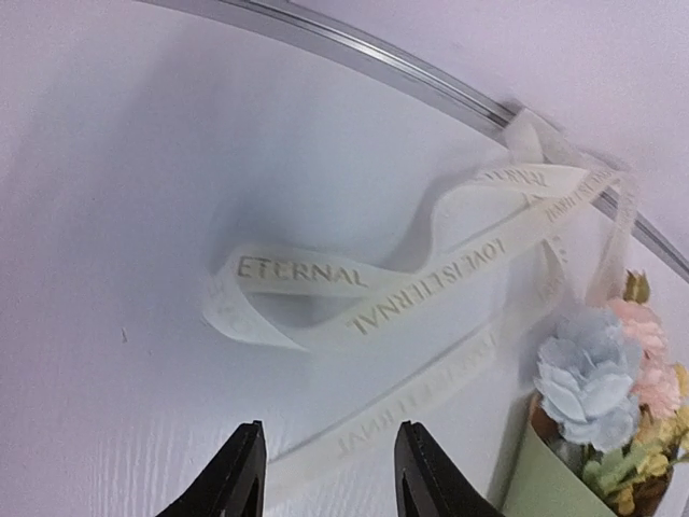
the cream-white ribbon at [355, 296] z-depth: 18 cm
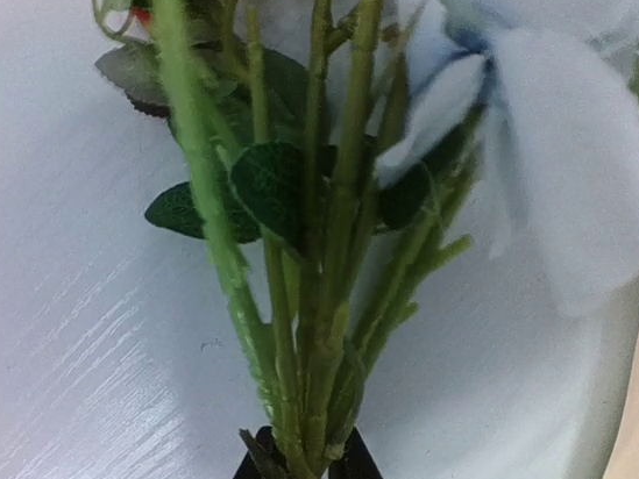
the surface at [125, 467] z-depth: 9 cm
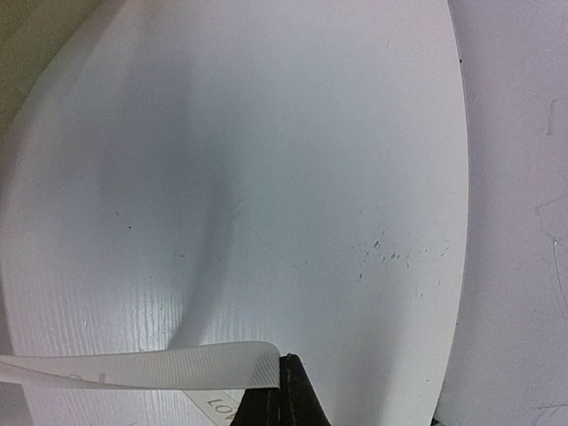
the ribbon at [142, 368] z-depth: 18 cm
